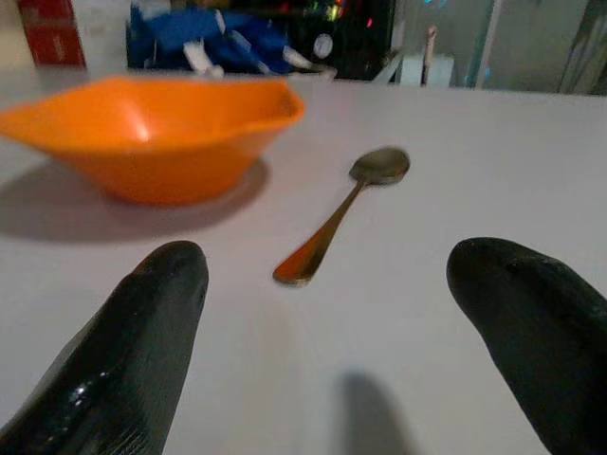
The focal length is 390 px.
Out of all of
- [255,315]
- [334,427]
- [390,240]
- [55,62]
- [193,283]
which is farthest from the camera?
[55,62]

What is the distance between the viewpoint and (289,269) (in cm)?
18.6

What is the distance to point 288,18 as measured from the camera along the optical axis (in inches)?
36.98

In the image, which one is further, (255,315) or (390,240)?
(390,240)

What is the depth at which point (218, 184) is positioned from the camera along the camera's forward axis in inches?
9.48

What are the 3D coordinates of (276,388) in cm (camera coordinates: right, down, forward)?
(-0.8, 5.5, 12.8)

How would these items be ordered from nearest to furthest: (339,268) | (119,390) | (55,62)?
(119,390)
(339,268)
(55,62)

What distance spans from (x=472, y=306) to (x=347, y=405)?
0.056 m

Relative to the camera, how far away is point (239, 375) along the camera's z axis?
0.433 ft

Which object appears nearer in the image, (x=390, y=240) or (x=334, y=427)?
(x=334, y=427)

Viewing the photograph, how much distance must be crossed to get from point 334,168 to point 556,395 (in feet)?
0.827

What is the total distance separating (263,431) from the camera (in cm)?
11.5

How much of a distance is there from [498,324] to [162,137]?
0.977ft

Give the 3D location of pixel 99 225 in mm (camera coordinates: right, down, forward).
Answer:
(-119, 0, 224)

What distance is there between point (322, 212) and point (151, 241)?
0.102 m

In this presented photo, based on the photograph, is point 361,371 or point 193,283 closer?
point 193,283

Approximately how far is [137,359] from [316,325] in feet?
0.328

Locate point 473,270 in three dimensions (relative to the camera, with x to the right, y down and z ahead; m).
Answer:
(0.041, 0.011, 0.090)

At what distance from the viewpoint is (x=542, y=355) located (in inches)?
2.69

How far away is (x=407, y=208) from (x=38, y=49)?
1.010 metres

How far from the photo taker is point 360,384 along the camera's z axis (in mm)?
130

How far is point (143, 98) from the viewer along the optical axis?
0.316m

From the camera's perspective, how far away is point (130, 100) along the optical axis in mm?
311
